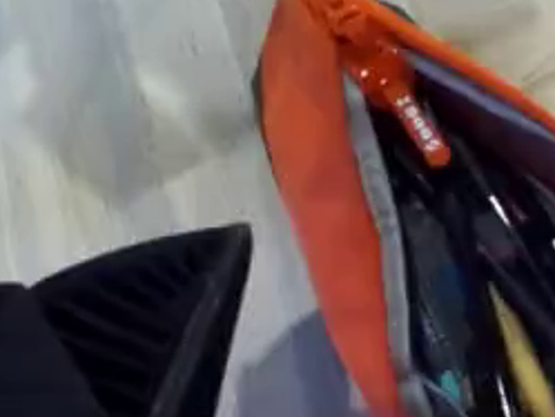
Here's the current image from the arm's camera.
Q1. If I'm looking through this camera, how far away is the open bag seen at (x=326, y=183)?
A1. Maybe 27.8 centimetres.

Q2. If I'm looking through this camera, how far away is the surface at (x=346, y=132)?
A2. Maybe 26.7 centimetres.

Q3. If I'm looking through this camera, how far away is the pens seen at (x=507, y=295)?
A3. Maybe 29.1 centimetres.

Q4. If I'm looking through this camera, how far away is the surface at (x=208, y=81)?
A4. Maybe 37.9 centimetres.

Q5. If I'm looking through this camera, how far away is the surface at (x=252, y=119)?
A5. Maybe 37.1 centimetres.

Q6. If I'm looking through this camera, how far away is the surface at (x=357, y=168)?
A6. Maybe 26.3 centimetres.

